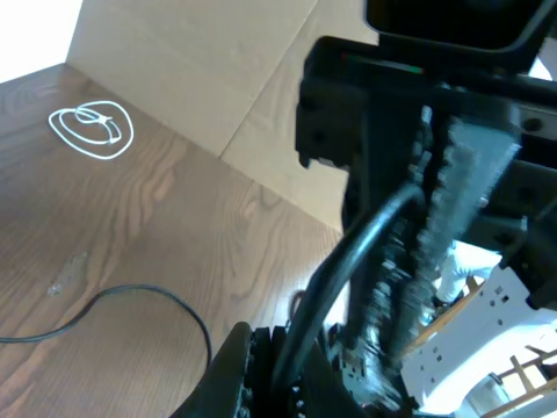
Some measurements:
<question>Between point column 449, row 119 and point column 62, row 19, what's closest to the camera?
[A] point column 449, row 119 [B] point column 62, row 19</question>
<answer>[A] point column 449, row 119</answer>
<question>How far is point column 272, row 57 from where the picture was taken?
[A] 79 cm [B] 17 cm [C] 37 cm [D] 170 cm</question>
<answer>[A] 79 cm</answer>
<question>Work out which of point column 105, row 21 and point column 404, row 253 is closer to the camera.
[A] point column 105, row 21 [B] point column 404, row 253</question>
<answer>[B] point column 404, row 253</answer>
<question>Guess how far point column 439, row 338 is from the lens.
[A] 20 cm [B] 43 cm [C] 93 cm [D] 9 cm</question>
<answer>[B] 43 cm</answer>
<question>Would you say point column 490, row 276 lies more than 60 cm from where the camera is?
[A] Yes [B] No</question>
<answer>[B] No</answer>
